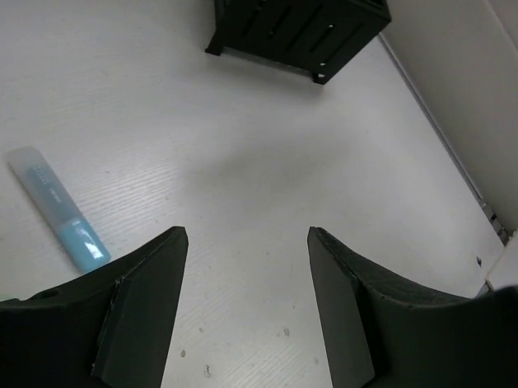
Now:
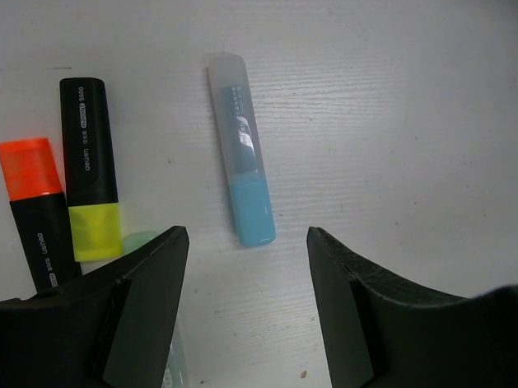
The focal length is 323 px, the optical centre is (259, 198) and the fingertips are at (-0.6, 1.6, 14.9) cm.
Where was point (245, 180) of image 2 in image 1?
[70, 225]
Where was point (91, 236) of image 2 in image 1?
out of view
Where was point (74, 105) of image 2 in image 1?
out of view
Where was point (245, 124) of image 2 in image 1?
[53, 189]
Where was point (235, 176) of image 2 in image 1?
[60, 226]
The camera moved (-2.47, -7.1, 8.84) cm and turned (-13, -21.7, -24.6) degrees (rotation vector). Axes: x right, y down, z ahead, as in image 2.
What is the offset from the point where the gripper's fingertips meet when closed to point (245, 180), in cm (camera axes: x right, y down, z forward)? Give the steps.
In image 1: (70, 225)
Lens distortion: small
Without the rotation = (70, 225) rotated by (13, 21.7, 24.6) degrees = (224, 105)
Parallax in y = 105 - 180 = -75 px
Pixels from centre = 105 - 198 = -93 px
Depth = (focal length × move down - pixels from centre × move ahead) / parallax = (323 × (-7.1) - (-93) × 8.84) / (-75) = (-2293.3 - (-822.12)) / (-75) = -1471.18 / (-75) = 19.6 cm
Right of the camera = (x - centre x) × depth / focal length = (245 - 259) × 19.6 / 323 = -0.8 cm
Down from the camera = (y - centre y) × depth / focal length = (180 - 198) × 19.6 / 323 = -1.1 cm
Offset = (right, down, depth) - fingertips = (-0.8, -1.1, 19.6) - (-0.6, 1.6, 14.9) = (-0.2, -2.7, 4.7) cm
Between the fingers? no
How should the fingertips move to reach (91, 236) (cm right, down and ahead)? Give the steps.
In image 1: out of view, so can't triangulate
Depth by eye ≈ 18.2 cm
Right of the camera = (x - centre x) × depth / focal length = (91 - 259) × 18.2 / 323 = -9.5 cm
Down from the camera = (y - centre y) × depth / focal length = (236 - 198) × 18.2 / 323 = 2.1 cm
Offset = (right, down, depth) - fingertips = (-9.5, 2.1, 18.2) - (-0.6, 1.6, 14.9) = (-8.9, 0.5, 3.3) cm
Between the fingers? no
